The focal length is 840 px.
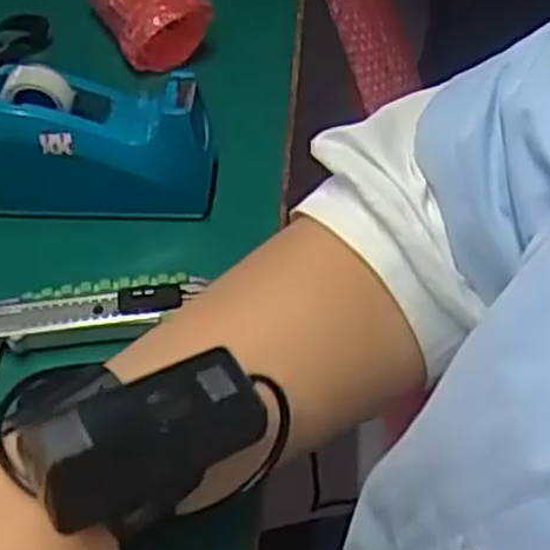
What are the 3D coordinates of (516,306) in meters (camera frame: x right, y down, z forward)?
(0.069, 0.009, 0.239)

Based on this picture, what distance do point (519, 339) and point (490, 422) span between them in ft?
0.079

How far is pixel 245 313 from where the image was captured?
1.096 ft

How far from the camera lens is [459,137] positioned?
0.323m

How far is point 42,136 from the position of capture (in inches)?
18.24

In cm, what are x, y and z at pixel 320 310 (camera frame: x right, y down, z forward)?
(1.8, 1.4, 32.8)

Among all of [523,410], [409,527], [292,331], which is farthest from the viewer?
[292,331]

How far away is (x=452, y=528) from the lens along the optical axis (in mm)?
237

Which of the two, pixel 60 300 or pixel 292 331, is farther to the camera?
pixel 60 300

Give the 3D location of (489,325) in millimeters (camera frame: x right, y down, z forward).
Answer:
(64, 15, 250)

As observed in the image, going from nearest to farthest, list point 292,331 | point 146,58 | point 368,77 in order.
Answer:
1. point 292,331
2. point 146,58
3. point 368,77

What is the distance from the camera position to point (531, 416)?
0.214 m

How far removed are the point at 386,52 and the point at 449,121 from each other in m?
0.426

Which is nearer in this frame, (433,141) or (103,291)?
(433,141)

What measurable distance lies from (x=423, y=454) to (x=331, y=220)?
11.7cm

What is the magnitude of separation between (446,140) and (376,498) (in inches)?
5.50

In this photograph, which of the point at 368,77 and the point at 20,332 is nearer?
the point at 20,332

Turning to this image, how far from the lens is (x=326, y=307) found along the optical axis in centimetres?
33.0

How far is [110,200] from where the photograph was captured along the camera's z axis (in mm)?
495

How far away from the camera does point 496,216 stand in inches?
12.33

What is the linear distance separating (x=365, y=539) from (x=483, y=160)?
0.475ft

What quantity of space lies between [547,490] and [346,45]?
1.876 ft

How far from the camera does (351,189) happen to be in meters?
0.342
